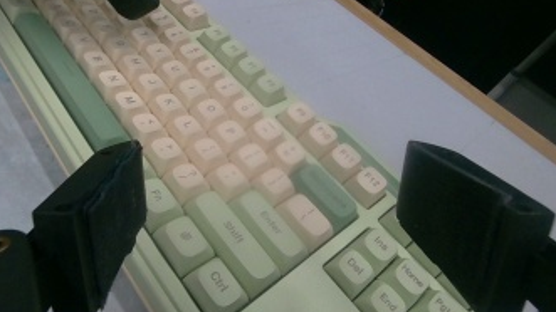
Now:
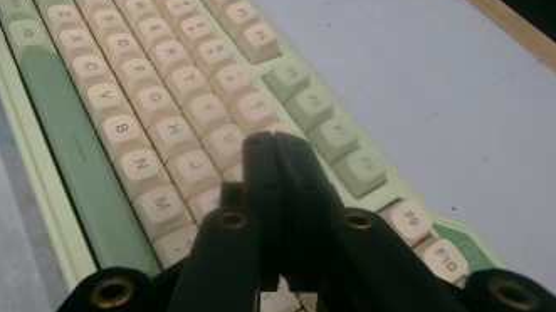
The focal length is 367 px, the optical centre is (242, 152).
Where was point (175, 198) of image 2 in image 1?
[138, 98]
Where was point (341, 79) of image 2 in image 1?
[258, 55]
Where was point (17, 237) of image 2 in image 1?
[17, 135]
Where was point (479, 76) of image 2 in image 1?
[361, 59]
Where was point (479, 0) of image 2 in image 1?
[364, 16]
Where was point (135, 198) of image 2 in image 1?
[110, 99]
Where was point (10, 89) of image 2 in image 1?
[8, 36]
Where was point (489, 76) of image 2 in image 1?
[368, 59]
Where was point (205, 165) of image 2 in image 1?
[159, 82]
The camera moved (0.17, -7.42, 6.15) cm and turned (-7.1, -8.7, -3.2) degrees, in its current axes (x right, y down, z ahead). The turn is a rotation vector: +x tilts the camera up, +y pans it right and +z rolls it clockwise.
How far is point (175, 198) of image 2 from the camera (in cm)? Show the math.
In image 1: (138, 98)
Lens distortion: small
With the camera's turn undone = (138, 98) rotated by (7.1, 8.7, 3.2) degrees = (199, 49)
Parallax in y = 49 - 198 = -149 px
Pixels from centre = 49 - 152 = -103 px
Depth = (focal length * move down - pixels from centre * move ahead) / parallax = (367 * (-7.42) - (-103) * 6.15) / (-149) = (-2723.14 - (-633.45)) / (-149) = -2089.69 / (-149) = 14.0 cm
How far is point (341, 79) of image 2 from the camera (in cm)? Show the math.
In image 1: (258, 55)
Lens distortion: small
With the camera's turn undone = (258, 55) rotated by (7.1, 8.7, 3.2) degrees = (324, 5)
Parallax in y = 5 - 79 = -74 px
Pixels from centre = 5 - 152 = -147 px
Depth = (focal length * move down - pixels from centre * move ahead) / parallax = (367 * (-7.42) - (-147) * 6.15) / (-74) = (-2723.14 - (-904.05)) / (-74) = -1819.09 / (-74) = 24.6 cm
